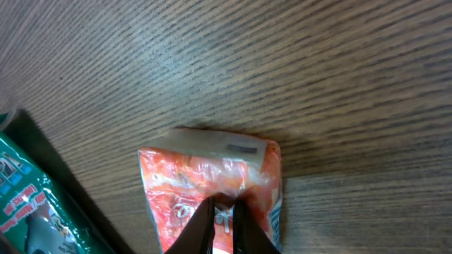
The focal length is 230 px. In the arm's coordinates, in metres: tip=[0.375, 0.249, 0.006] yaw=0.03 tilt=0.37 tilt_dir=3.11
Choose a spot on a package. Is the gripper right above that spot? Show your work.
Package: pixel (201, 164)
Spot straight below the gripper: (223, 210)
Error right in the picture ≈ -0.006 m
Error up in the picture ≈ 0.024 m
Picture right, in the arm's axes = (cos(yaw), sin(yaw)) = (cos(0.03), sin(0.03)) = (1.000, 0.030)
Picture up, in the arm's axes = (-sin(yaw), cos(yaw)) = (-0.030, 1.000)
Move = error right × picture right + error up × picture up = -0.006 × (1.000, 0.030) + 0.024 × (-0.030, 1.000) = (-0.007, 0.024) m
Goal = tip + move = (0.375, 0.249) + (-0.007, 0.024) = (0.368, 0.273) m
Length of the move = √((-0.007)² + 0.024²) = 0.025 m
Lined up (within 0.02 m)? 0.025 ≥ 0.02, so no
